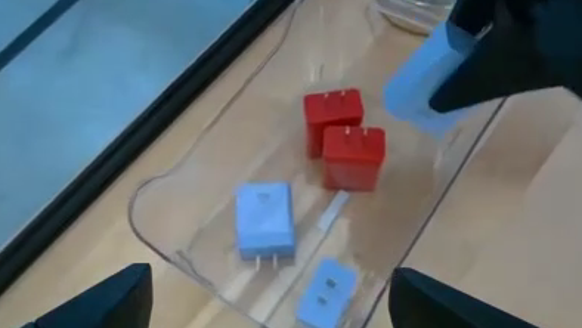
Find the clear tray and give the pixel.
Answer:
(189,167)

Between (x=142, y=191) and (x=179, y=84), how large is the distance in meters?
0.110

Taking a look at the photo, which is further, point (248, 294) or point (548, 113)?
point (548, 113)

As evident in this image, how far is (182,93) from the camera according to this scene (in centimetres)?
46.2

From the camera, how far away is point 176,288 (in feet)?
1.252

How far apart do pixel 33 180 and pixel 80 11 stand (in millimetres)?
713

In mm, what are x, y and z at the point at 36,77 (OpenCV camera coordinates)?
(-893, -307, 1594)

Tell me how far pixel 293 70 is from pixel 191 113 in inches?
4.32

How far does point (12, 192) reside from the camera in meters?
1.374

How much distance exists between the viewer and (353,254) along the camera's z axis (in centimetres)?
39.4

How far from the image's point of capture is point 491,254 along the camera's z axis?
393 mm

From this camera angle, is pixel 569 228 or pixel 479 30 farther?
pixel 569 228

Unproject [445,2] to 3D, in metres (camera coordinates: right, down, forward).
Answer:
(0.141, -0.149, 0.480)

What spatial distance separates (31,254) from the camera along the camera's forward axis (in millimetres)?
390

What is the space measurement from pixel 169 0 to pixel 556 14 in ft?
5.633

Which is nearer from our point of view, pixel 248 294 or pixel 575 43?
pixel 575 43

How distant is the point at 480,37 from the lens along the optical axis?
29.6 centimetres

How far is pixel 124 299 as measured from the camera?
0.265 feet
